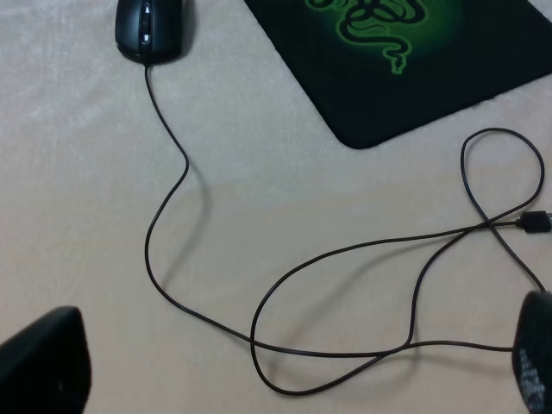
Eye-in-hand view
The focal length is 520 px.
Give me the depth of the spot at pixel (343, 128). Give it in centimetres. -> About 42.7 centimetres.
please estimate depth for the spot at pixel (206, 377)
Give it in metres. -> About 0.326 metres.
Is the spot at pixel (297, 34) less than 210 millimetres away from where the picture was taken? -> No.
